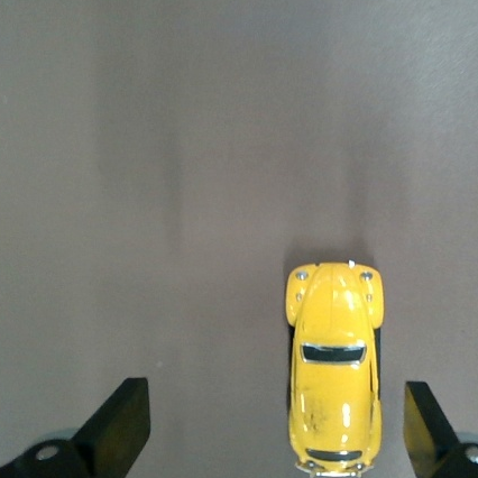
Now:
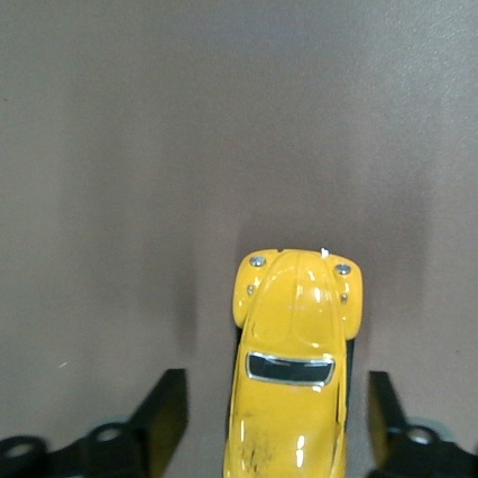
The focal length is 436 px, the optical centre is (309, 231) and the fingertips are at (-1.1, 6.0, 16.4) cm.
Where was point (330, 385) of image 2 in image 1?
[364, 363]
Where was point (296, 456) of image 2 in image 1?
[344, 417]
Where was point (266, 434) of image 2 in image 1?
[320, 402]
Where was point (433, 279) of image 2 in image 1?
[438, 277]
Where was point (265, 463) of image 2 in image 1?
[321, 423]
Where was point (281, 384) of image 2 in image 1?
[328, 365]
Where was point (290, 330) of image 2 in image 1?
[331, 325]
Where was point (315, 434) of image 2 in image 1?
[356, 400]
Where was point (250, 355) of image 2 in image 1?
[303, 345]
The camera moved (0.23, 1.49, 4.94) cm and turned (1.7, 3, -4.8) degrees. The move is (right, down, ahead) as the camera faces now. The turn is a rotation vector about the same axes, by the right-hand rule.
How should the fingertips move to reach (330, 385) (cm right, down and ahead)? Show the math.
In image 1: (364, 363)
Lens distortion: small
With the camera's turn undone = (364, 363) rotated by (-1.7, -3, 4.8) degrees = (330, 380)
Disparity in y = 380 - 385 = -5 px, too small to triangulate
Estimated depth ≈ 14.6 cm
Right of the camera = (x - centre x) · depth / focal length = (330 - 309) · 14.6 / 436 = 0.7 cm
Down from the camera = (y - centre y) · depth / focal length = (385 - 231) · 14.6 / 436 = 5.2 cm
From the fingertips = (right, down, depth) - fingertips = (0.7, 5.2, 14.6) - (-1.1, 6.0, 16.4) = (1.8, -0.8, -1.8) cm
If I closed now, would that point be between the fingertips? yes
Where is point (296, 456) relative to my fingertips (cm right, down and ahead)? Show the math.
In image 1: (344, 417)
Lens distortion: small
With the camera's turn undone = (344, 417) rotated by (-1.7, -3, 4.8) degrees = (305, 433)
Disparity in y = 433 - 456 = -23 px
Pixels from centre = 433 - 231 = 202 px
Depth = (focal length · move down - pixels from centre · move ahead) / disparity = (436 · 1.49 - 202 · 4.94) / (-23) = (649.64 - 997.88) / (-23) = -348.24 / (-23) = 15.1 cm
Right of the camera = (x - centre x) · depth / focal length = (296 - 309) · 15.1 / 436 = -0.5 cm
Down from the camera = (y - centre y) · depth / focal length = (456 - 231) · 15.1 / 436 = 7.8 cm
From the fingertips = (right, down, depth) - fingertips = (-0.5, 7.8, 15.1) - (-1.1, 6.0, 16.4) = (0.6, 1.8, -1.3) cm
If I closed now, would that point be between the fingertips? maybe
